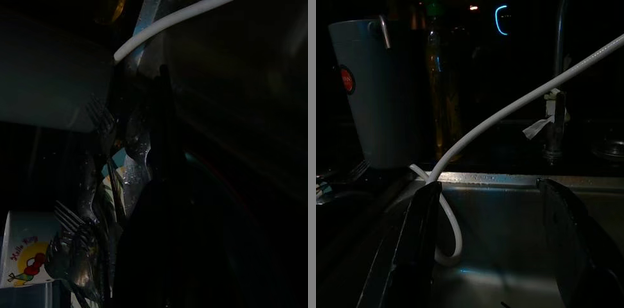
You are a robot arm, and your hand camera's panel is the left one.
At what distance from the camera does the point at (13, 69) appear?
I'd say 241 millimeters.
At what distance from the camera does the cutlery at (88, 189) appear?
I'd say 221 millimeters.
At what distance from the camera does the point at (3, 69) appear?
I'd say 237 millimeters.
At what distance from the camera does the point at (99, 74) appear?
I'd say 286 millimeters.
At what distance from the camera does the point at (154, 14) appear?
I'd say 291 millimeters.
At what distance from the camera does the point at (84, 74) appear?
I'd say 278 millimeters.
